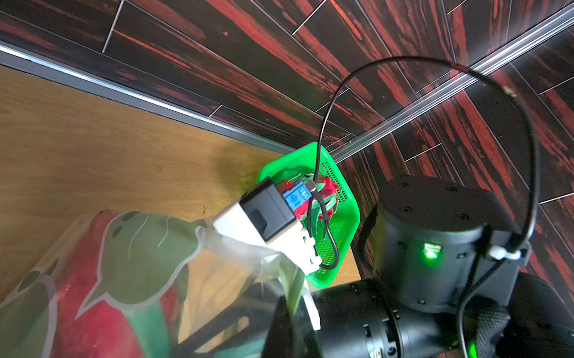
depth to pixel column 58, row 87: 34.9 cm
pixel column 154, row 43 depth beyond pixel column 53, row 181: 5.7 cm
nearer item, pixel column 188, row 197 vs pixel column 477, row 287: pixel column 477, row 287
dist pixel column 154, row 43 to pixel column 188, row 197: 24.4 cm
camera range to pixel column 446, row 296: 13.3 cm
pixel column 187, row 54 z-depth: 39.1 cm
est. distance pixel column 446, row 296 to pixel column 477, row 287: 1.6 cm
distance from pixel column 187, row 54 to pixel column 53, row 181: 26.0 cm
